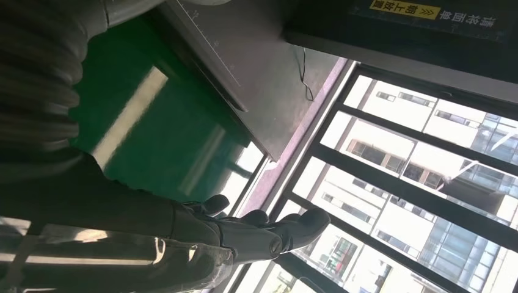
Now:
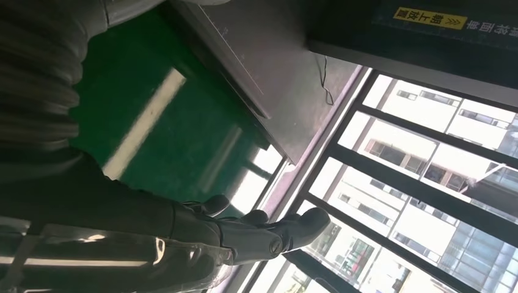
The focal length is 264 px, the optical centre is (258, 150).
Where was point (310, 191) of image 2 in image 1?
[294, 190]
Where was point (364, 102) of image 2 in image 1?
[345, 102]
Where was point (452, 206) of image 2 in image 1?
[430, 202]
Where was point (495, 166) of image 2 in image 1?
[468, 163]
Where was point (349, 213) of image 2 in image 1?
[333, 212]
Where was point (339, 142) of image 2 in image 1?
[321, 142]
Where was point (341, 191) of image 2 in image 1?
[325, 190]
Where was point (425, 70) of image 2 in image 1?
[401, 60]
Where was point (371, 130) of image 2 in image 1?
[352, 130]
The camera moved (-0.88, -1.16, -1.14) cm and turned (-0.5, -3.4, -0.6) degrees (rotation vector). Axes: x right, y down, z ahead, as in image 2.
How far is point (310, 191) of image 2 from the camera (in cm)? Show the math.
Match in image 1: (294, 190)
Lens distortion: small
With the camera's turn undone = (294, 190) rotated by (0.5, 3.4, 0.6) degrees = (310, 188)
Disparity in y = 188 − 191 = -3 px, too small to triangulate
Estimated depth ≈ 187.6 cm
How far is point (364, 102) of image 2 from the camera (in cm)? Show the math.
Match in image 1: (345, 102)
Lens distortion: small
With the camera's turn undone = (345, 102) rotated by (0.5, 3.4, 0.6) degrees = (363, 100)
Disparity in y = 100 − 102 = -2 px, too small to triangulate
Estimated depth ≈ 212.7 cm
